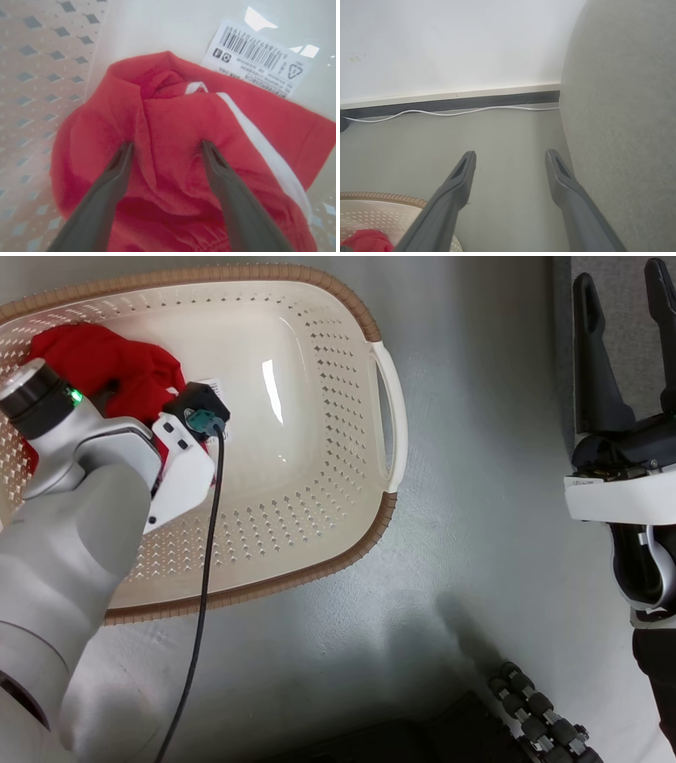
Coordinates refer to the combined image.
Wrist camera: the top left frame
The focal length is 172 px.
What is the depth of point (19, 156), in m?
0.115
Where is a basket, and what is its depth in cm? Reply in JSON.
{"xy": [17, 70], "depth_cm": 9.3}
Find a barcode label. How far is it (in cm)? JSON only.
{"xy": [255, 56], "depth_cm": 14.1}
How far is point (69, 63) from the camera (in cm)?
12.4
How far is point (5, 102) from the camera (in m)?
0.094
